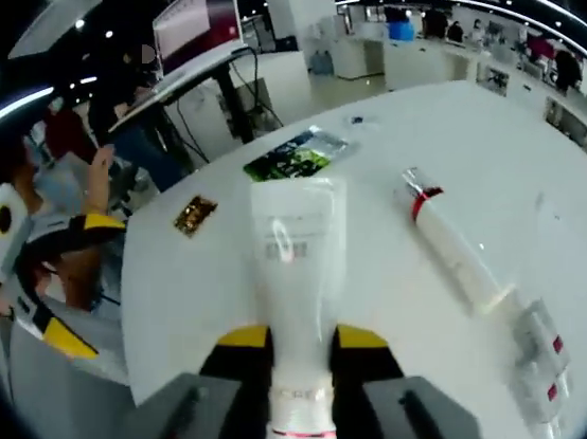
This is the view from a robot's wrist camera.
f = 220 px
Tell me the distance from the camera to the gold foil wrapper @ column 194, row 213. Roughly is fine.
The gold foil wrapper @ column 194, row 213 sits about 32 centimeters away.
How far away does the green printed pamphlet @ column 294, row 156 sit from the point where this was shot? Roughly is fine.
Its depth is about 35 centimeters.
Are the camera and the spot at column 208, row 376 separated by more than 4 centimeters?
yes
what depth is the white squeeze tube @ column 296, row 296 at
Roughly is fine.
10 centimeters.
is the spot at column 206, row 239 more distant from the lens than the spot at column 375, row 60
no
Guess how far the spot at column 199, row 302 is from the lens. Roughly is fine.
21 centimeters.
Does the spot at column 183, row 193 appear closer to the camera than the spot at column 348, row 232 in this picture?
no
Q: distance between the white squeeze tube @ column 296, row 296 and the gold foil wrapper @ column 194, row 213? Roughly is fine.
Approximately 27 centimeters.
